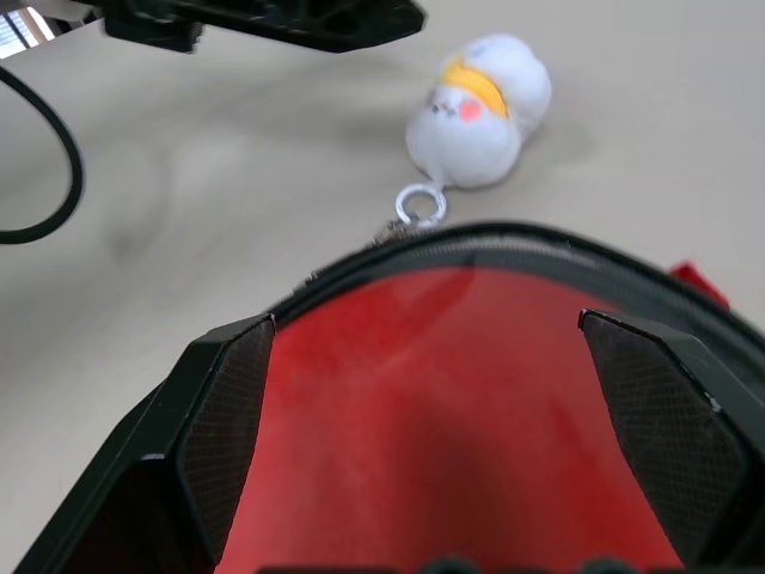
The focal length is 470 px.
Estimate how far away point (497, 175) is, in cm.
21.4
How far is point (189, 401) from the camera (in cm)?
6.6
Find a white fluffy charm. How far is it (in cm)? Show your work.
Pixel: (487, 102)
Opposite edges: (431, 190), (522, 44)
Size in the image = √((522 − 431)² + (190 − 44)²) = 172 px
Real size ≈ 7.6 cm
Depth = focal length × real size ÷ size in the image = 470 × 7.6 ÷ 172 = 20.8 cm
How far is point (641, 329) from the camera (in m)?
0.082
